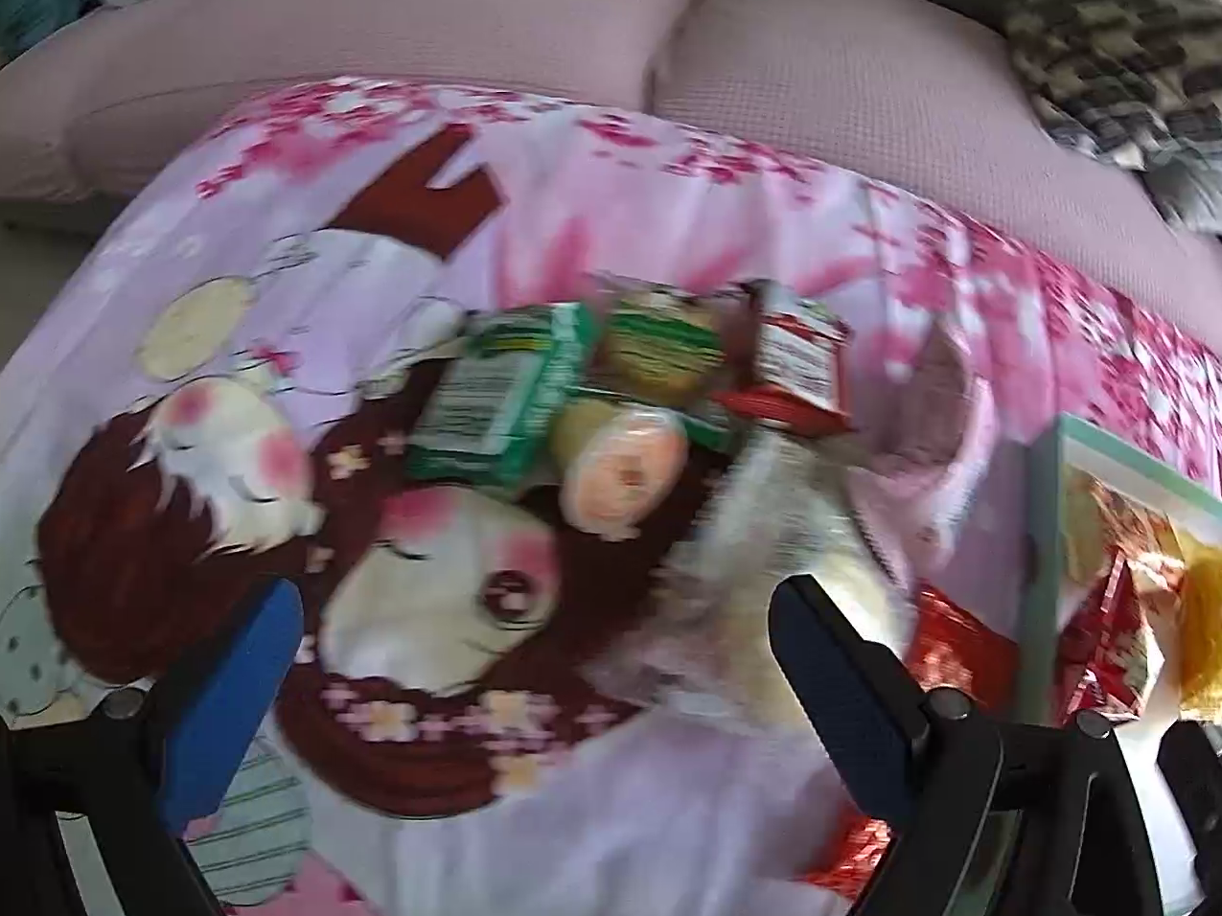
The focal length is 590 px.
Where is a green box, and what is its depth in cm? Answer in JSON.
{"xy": [496, 391], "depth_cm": 19.8}
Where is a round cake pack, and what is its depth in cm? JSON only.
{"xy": [621, 468], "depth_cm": 19.3}
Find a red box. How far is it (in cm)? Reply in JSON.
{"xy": [798, 353], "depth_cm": 20.6}
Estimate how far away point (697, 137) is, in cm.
32.3
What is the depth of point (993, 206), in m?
0.30
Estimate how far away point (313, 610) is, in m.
0.20
